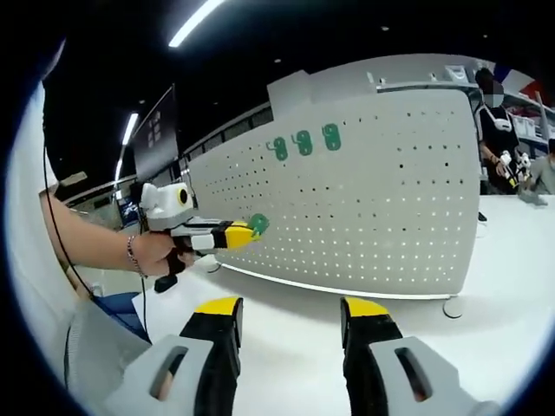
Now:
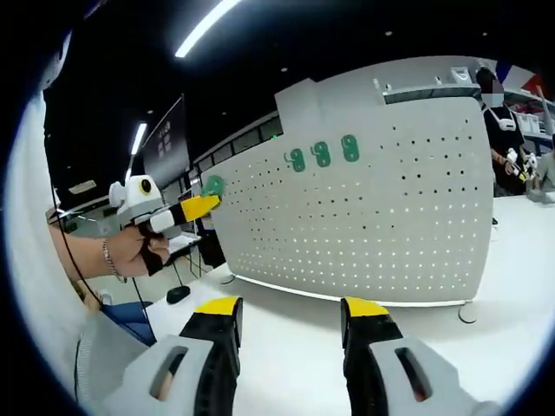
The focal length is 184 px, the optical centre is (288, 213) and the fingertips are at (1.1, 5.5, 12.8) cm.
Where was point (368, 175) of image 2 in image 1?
[352, 164]
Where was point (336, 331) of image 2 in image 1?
[326, 323]
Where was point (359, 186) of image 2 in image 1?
[342, 175]
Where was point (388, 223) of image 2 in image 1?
[374, 213]
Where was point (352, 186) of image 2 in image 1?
[335, 175]
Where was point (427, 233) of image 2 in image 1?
[411, 224]
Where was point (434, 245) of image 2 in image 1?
[417, 237]
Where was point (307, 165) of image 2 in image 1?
[289, 153]
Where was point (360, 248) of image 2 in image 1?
[344, 237]
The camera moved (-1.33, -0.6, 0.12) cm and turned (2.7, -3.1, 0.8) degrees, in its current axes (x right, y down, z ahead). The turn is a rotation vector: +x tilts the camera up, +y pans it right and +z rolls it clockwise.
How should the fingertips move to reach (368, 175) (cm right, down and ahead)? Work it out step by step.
Same point in image 1: (352, 164)
Lens distortion: small
Corrected for the turn = (352, 164) rotated by (-2.7, 3.1, -0.8) degrees = (362, 171)
Shift in x = 362 − 368 = -6 px, too small to triangulate
Estimated depth ≈ 27.0 cm
Right of the camera ≈ 13.0 cm
Down from the camera ≈ -6.0 cm
From the fingertips = (right, down, depth) − fingertips = (13.0, -6.0, 27.0) − (1.1, 5.5, 12.8) = (11.9, -11.5, 14.2) cm
Between the fingers? no
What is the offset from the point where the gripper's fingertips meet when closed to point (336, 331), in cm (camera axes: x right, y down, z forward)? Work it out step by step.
Same point in image 1: (326, 323)
Lens distortion: too large to triangulate
Estimated depth ≈ 28.7 cm
Right of the camera ≈ 9.1 cm
Down from the camera ≈ 22.5 cm
From the fingertips = (right, down, depth) − fingertips = (9.1, 22.5, 28.7) − (1.1, 5.5, 12.8) = (8.0, 17.0, 15.9) cm
Between the fingers? no
